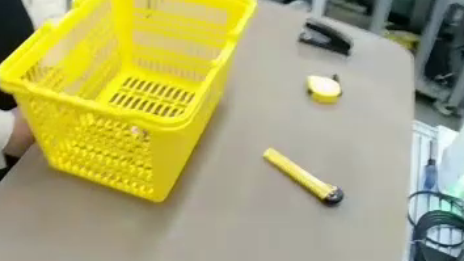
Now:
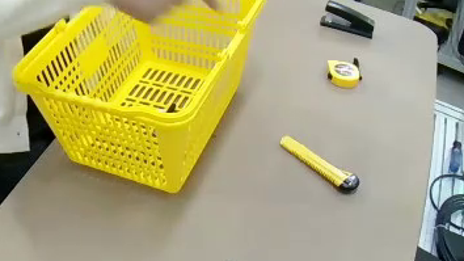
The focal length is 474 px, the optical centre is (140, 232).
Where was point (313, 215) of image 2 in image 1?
[299, 227]
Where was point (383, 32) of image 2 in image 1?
[361, 50]
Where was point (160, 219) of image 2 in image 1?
[145, 228]
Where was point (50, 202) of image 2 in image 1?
[29, 209]
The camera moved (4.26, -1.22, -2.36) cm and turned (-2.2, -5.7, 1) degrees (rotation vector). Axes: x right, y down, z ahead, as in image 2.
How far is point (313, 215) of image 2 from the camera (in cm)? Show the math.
In image 1: (299, 227)
Lens distortion: too large to triangulate
Depth by eye ≈ 64.9 cm
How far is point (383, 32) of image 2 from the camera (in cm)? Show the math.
In image 1: (361, 50)
Lens distortion: too large to triangulate
Depth by eye ≈ 89.1 cm
